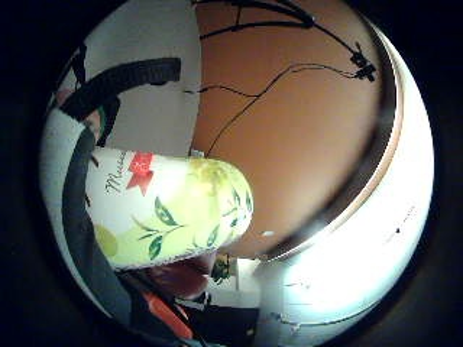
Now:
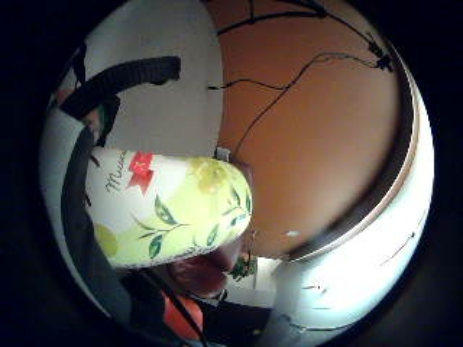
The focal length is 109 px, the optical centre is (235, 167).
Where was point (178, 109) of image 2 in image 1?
[154, 111]
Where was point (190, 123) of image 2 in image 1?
[164, 125]
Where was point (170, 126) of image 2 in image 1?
[145, 128]
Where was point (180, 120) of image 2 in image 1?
[155, 122]
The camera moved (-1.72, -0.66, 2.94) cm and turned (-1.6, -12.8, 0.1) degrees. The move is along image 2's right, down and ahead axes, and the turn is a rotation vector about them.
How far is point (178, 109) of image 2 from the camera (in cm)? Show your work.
Match in image 1: (154, 111)
Lens distortion: too large to triangulate
Depth by eye: about 25.7 cm
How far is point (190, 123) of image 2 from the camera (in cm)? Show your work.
Match in image 1: (164, 125)
Lens distortion: too large to triangulate
Depth by eye: about 33.2 cm
